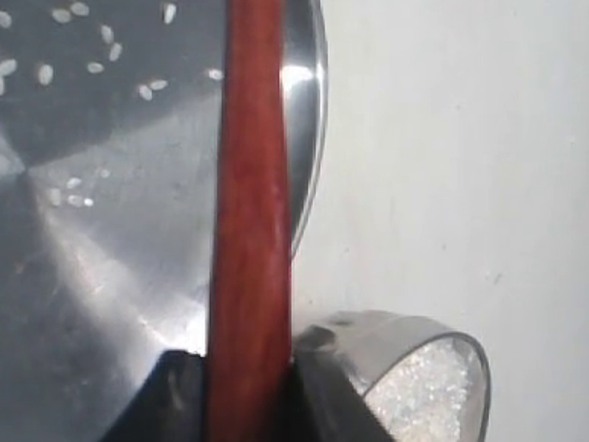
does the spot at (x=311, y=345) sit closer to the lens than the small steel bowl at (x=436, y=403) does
yep
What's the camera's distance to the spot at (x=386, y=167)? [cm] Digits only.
32.4
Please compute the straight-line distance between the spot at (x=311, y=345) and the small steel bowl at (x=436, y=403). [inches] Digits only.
2.7
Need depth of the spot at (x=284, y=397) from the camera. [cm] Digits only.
11.0
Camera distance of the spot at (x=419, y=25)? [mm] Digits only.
310
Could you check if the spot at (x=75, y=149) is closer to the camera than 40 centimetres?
yep
